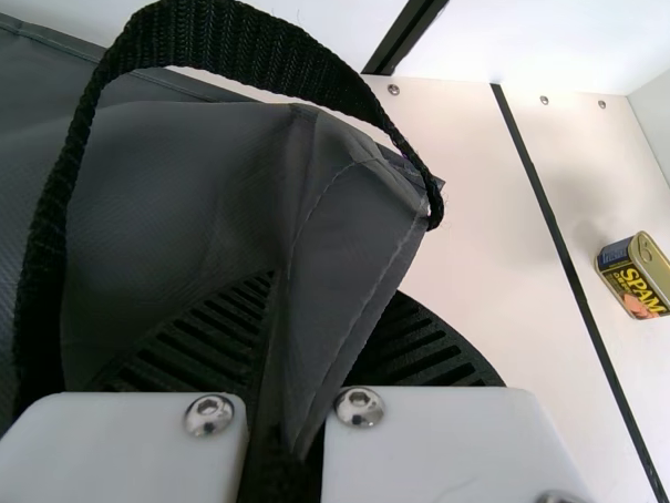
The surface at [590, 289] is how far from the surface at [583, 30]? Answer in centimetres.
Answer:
29.8 centimetres
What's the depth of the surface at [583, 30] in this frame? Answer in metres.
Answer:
0.479 metres
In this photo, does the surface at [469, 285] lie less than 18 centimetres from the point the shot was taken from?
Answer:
No
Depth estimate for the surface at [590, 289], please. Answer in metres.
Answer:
0.494 metres
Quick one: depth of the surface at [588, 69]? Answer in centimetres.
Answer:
56.5 centimetres
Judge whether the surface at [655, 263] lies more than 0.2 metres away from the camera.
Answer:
Yes
